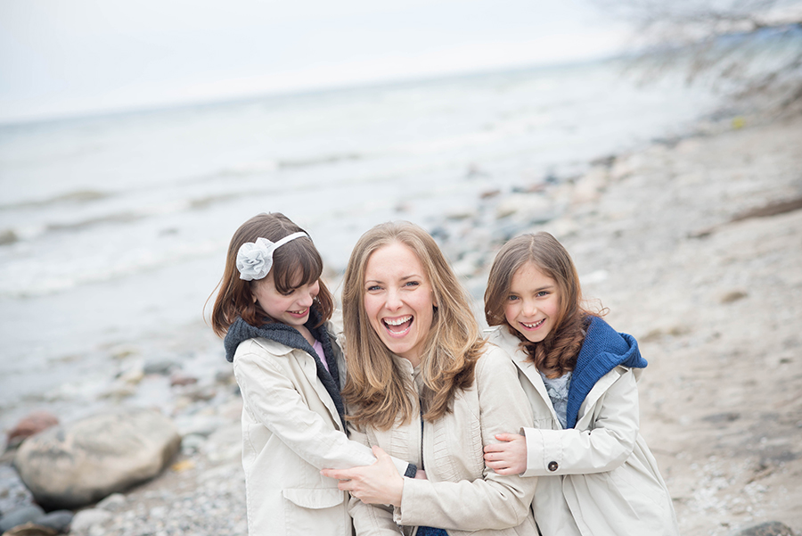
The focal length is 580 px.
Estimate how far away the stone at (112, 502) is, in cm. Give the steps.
Endpoints: (99, 509), (121, 493)
Physical size ≈ 23.1 cm
Size in pixels = √((121 - 99)² + (509 - 493)²) = 27 px
Depth = focal length × physical size / size in pixels = 580 × 23.1 / 27 = 496.2 cm
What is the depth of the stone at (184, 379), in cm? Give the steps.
Endpoints: (170, 380), (198, 379)
Physical size ≈ 35.5 cm
Size in pixels = √((198 - 170)² + (380 - 379)²) = 28 px
Depth = focal length × physical size / size in pixels = 580 × 35.5 / 28 = 735.4 cm
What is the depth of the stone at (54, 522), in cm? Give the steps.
Endpoints: (36, 521), (71, 521)
Physical size ≈ 28.8 cm
Size in pixels = 71 - 36 = 35 px
Depth = focal length × physical size / size in pixels = 580 × 28.8 / 35 = 477.3 cm
